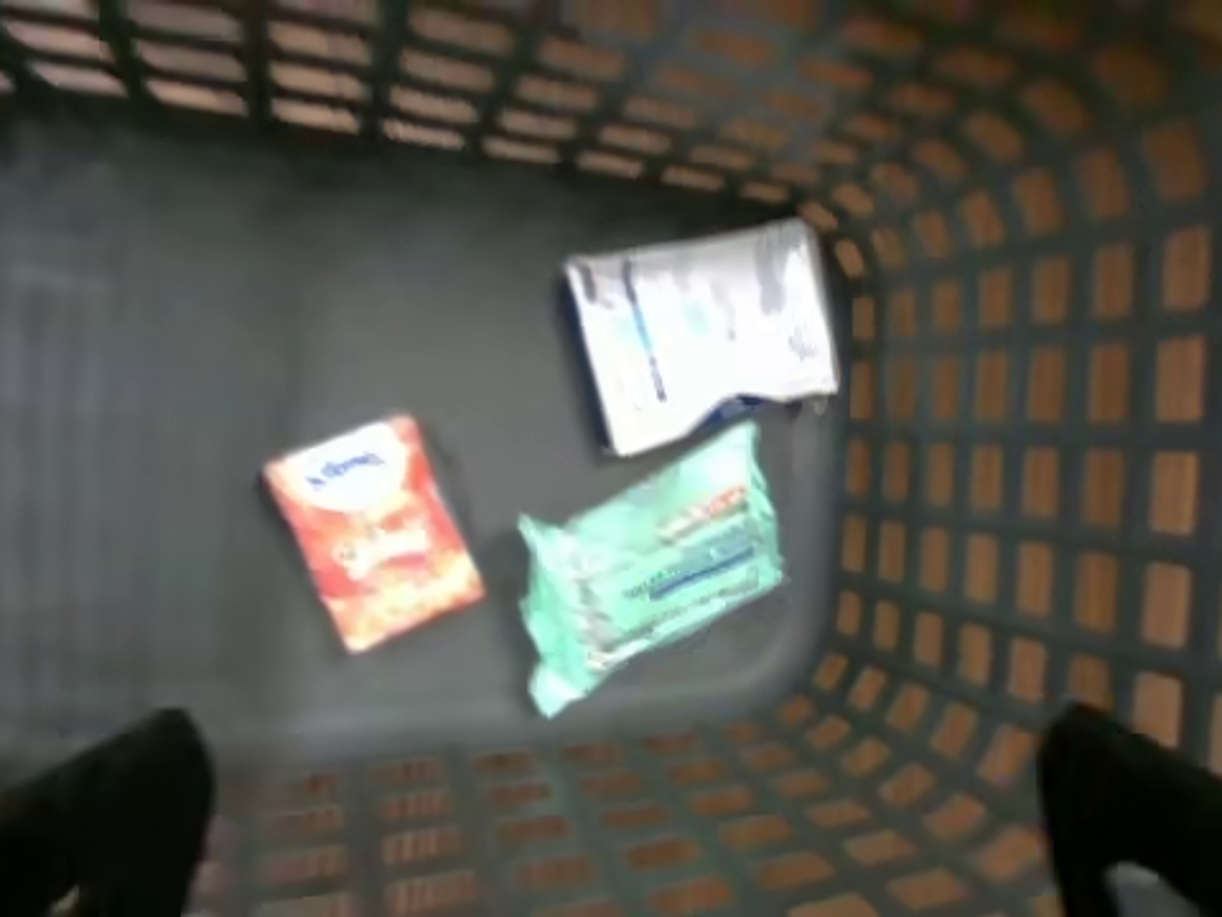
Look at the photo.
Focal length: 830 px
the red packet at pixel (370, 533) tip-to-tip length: 2.8 inches
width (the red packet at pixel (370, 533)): 2.0 inches
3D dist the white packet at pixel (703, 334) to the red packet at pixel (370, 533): 6.0 inches
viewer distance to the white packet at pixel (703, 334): 13.4 inches
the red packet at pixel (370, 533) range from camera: 11.2 inches
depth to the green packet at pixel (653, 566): 12.9 inches
